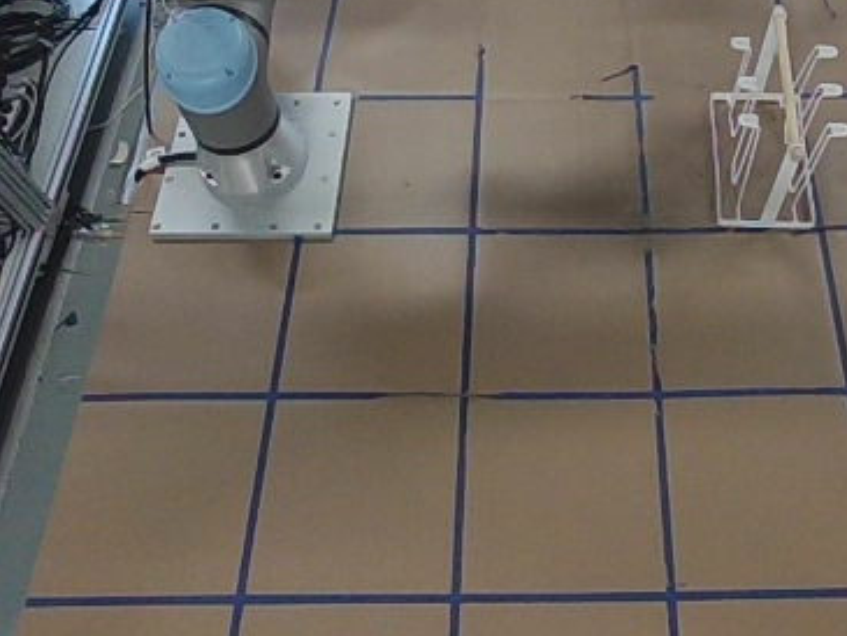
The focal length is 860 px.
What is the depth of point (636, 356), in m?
1.08
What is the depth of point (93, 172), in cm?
222.6
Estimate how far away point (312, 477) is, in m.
1.01
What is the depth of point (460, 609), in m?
0.94
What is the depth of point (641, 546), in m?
0.97
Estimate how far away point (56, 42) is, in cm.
224.2
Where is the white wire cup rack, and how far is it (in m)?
(759, 177), 1.202 m
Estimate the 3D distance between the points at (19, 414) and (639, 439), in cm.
156.1
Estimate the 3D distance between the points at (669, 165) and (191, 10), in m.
0.66
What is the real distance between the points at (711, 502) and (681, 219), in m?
0.39
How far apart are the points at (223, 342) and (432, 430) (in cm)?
30.1
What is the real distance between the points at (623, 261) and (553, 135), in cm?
23.4
